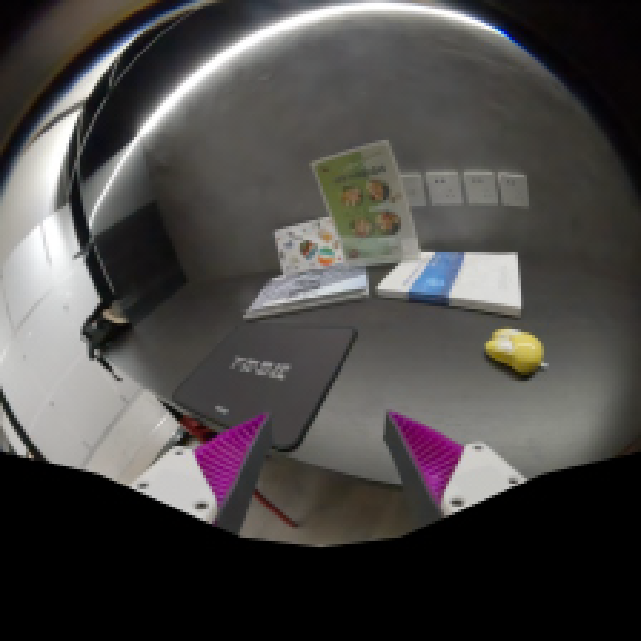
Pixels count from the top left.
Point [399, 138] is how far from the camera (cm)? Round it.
~49 centimeters.

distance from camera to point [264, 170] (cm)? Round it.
~69 centimeters.

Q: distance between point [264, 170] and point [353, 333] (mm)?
~614 millimeters.

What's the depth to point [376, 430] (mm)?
~267 millimeters.

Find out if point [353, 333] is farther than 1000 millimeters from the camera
No.

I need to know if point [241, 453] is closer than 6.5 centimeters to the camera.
No.

